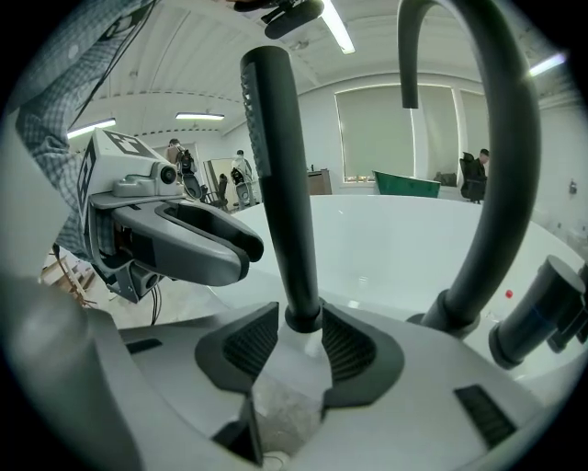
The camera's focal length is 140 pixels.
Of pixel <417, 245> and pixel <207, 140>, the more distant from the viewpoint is pixel <207, 140>.
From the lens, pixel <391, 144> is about 2.3 metres away.
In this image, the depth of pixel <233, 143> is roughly 4.1 metres.
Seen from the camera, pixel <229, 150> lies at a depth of 4.3 metres.
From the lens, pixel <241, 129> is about 3.7 metres away.
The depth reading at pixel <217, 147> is 4.0 metres.
